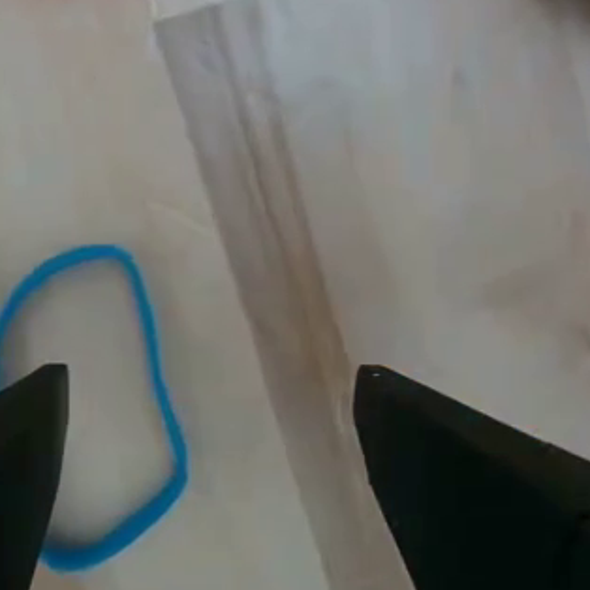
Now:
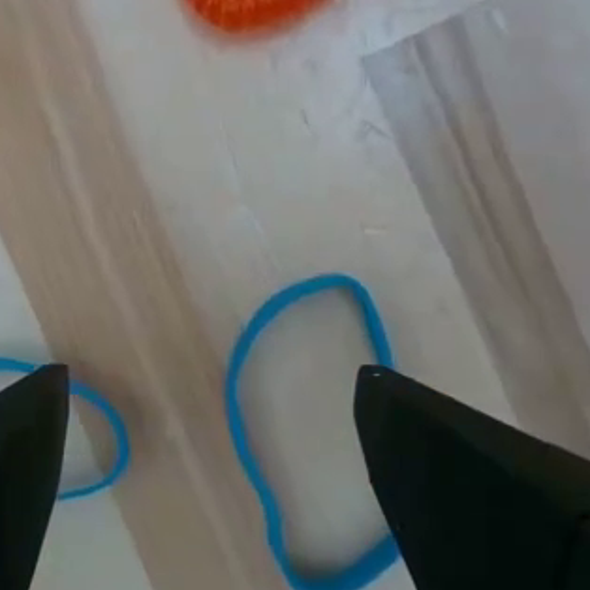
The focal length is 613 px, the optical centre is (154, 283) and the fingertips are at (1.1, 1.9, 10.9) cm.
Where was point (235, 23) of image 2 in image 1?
out of view
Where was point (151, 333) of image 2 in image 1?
out of view
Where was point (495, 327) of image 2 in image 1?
[260, 314]
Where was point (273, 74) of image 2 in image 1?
[63, 24]
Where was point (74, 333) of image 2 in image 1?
out of view
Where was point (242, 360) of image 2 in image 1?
[7, 325]
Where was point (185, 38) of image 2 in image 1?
out of view
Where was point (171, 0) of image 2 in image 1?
out of view
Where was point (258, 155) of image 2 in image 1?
[40, 110]
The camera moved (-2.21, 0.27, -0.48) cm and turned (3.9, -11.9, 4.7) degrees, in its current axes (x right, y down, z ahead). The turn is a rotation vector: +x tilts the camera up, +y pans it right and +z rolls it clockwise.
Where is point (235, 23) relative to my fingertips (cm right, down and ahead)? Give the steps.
Same point in image 1: out of view, so can't triangulate
Estimated depth ≈ 13.1 cm
Right of the camera = (x - centre x) * depth / focal length = (235 - 154) * 13.1 / 613 = 1.7 cm
Down from the camera = (y - centre y) * depth / focal length = (23 - 283) * 13.1 / 613 = -5.6 cm
Offset = (right, down, depth) - fingertips = (1.7, -5.6, 13.1) - (1.1, 1.9, 10.9) = (0.6, -7.5, 2.2) cm
Is that point where the fingertips would close? no
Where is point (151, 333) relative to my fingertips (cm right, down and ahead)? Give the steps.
Same point in image 1: out of view, so can't triangulate
Estimated depth ≈ 13.8 cm
Right of the camera = (x - centre x) * depth / focal length = (151 - 154) * 13.8 / 613 = -0.1 cm
Down from the camera = (y - centre y) * depth / focal length = (333 - 283) * 13.8 / 613 = 1.1 cm
Offset = (right, down, depth) - fingertips = (-0.1, 1.1, 13.8) - (1.1, 1.9, 10.9) = (-1.2, -0.8, 2.9) cm
Is that point where the fingertips would close? no
